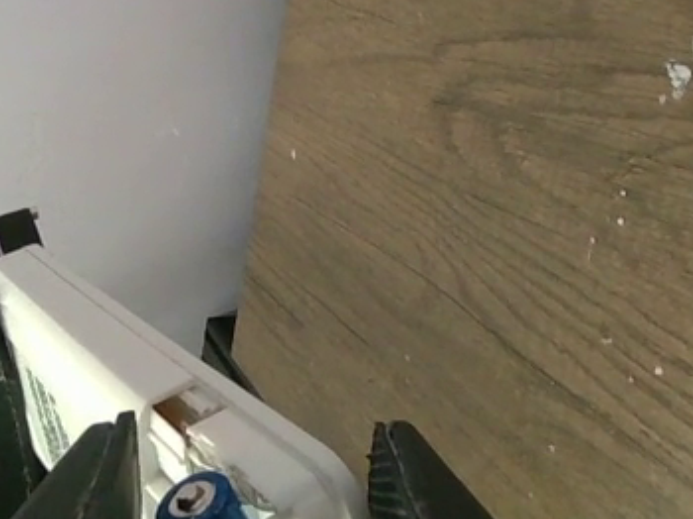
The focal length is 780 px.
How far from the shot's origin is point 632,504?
0.339 m

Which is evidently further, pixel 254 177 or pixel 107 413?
pixel 254 177

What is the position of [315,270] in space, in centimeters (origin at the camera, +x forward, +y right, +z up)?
(55.6, -2.3, -0.7)

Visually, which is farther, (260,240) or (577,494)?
(260,240)

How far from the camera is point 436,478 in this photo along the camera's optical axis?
0.257ft

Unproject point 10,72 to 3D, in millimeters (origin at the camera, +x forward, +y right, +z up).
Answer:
(558, -256, 142)

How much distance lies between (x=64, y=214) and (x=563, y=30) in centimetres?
44.1

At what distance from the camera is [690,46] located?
0.988 ft

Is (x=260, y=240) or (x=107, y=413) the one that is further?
(x=260, y=240)

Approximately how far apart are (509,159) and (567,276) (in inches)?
2.57

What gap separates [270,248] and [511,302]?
10.59 inches

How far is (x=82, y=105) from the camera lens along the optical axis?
0.596 meters

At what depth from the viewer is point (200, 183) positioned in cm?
67.8

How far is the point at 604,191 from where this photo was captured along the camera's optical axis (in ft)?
1.115

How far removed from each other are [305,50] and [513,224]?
0.789 feet

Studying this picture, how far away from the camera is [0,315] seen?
0.541 ft

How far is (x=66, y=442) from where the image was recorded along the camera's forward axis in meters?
0.151

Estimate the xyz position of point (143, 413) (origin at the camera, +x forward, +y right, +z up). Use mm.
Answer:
(116, -31, -23)

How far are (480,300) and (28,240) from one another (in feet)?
0.765

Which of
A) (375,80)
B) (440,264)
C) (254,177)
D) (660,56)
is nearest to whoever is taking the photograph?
(660,56)

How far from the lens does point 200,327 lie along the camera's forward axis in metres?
0.748

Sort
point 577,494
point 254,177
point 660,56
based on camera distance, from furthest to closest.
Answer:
point 254,177, point 577,494, point 660,56

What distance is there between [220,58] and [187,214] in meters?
0.144
